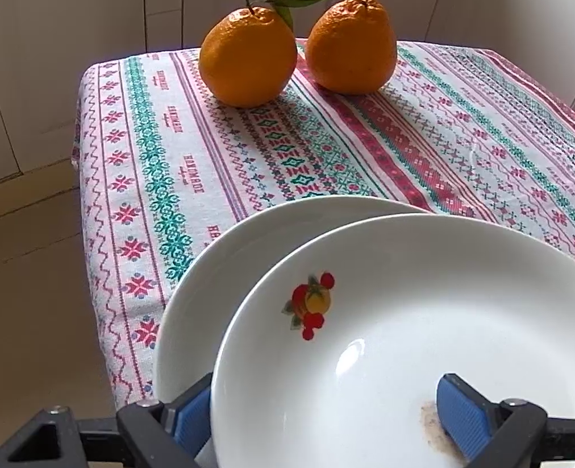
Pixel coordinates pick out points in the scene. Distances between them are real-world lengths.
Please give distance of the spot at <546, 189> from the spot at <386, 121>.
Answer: Estimated: 15.5 cm.
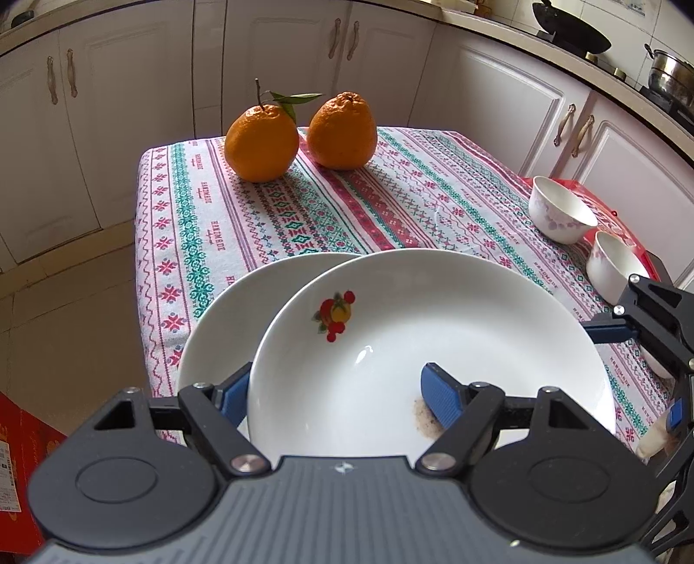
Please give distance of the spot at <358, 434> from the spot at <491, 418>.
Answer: Estimated: 7.8 cm.
